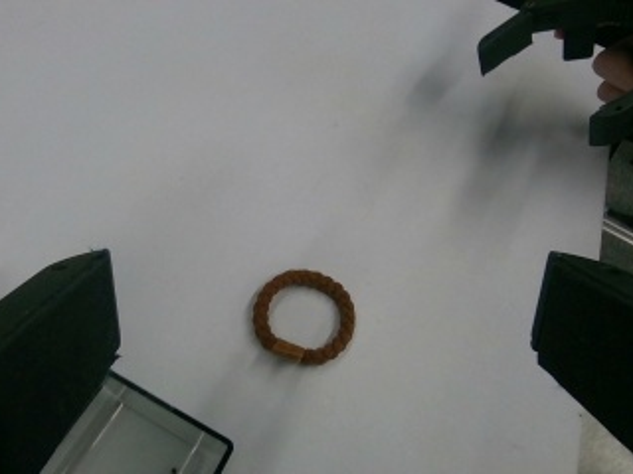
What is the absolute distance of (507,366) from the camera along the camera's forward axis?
243 mm

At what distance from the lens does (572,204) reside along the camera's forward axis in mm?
327

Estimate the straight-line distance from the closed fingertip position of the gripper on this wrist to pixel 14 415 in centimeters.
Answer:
7.4

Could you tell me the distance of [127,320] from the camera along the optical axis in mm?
205

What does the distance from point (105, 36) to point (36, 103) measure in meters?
0.081

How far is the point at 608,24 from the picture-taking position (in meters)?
0.295

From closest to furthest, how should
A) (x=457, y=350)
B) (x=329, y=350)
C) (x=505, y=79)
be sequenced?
(x=329, y=350) → (x=457, y=350) → (x=505, y=79)

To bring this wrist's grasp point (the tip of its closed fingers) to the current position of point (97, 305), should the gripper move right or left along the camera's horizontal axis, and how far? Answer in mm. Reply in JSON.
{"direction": "left", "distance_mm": 42}

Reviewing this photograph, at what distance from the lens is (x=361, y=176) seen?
0.957ft

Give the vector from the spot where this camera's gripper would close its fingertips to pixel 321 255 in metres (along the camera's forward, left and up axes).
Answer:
(0.138, -0.001, -0.003)

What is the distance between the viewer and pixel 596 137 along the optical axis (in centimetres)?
23.3

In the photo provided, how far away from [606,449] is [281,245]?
196mm

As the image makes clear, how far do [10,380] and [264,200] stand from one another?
21.1cm

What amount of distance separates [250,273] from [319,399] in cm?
7.5

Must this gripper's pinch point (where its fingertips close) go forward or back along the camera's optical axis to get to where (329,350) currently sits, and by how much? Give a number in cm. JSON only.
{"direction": "forward", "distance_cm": 10.1}

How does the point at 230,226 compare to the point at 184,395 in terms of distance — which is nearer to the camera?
the point at 184,395

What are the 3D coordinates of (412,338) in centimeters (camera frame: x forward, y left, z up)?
(23.8, -5.2, -5.6)

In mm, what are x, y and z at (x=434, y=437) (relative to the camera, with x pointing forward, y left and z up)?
(213, -57, -98)

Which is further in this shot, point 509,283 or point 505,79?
point 505,79

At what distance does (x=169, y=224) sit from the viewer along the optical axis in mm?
238

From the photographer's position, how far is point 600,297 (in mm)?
76

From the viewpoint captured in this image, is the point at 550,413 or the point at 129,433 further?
the point at 550,413

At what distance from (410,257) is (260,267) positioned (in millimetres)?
93

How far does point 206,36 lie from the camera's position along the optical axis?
331 mm

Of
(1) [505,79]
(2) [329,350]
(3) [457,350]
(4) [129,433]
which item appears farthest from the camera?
(1) [505,79]

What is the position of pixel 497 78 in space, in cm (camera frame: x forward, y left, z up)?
(39.2, -16.0, 14.2)

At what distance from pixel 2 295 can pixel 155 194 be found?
92mm
